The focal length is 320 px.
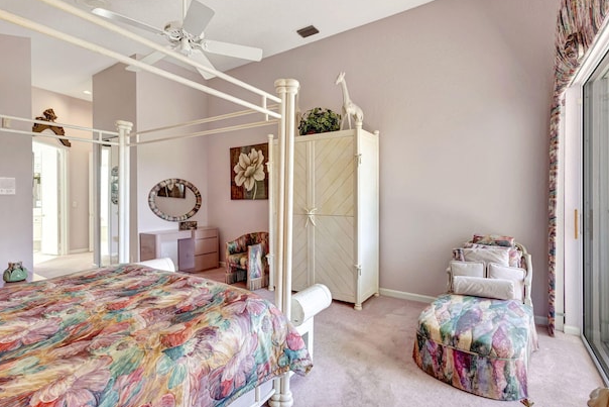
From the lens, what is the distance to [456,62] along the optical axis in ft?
10.8

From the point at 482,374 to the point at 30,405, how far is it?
211cm

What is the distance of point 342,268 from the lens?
136 inches

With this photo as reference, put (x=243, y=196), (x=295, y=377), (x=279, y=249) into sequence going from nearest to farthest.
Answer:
(x=279, y=249)
(x=295, y=377)
(x=243, y=196)

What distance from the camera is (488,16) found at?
10.2 feet

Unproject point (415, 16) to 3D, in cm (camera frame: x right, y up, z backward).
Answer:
(123, 205, -350)

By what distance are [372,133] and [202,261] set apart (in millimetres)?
3190

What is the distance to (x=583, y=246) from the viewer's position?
2.58m

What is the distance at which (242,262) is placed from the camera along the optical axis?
4.09m

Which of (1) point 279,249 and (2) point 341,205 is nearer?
(1) point 279,249

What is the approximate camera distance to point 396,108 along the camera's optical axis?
143 inches

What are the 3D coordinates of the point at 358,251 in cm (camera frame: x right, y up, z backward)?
(56, -50, -333)

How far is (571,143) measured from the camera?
2612mm

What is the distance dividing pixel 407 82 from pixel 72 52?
4.45 m

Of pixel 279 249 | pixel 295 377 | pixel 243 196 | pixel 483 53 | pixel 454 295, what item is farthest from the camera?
pixel 243 196

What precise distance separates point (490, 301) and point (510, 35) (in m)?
2.45

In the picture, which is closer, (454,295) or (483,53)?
(454,295)

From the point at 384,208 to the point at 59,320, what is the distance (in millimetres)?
3152

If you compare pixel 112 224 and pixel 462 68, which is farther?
pixel 112 224

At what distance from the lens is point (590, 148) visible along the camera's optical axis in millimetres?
2479

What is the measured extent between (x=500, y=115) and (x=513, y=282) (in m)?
1.60

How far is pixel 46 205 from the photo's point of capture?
6.74m

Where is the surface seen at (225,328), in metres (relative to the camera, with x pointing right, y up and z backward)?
(-0.31, -0.49, -1.26)
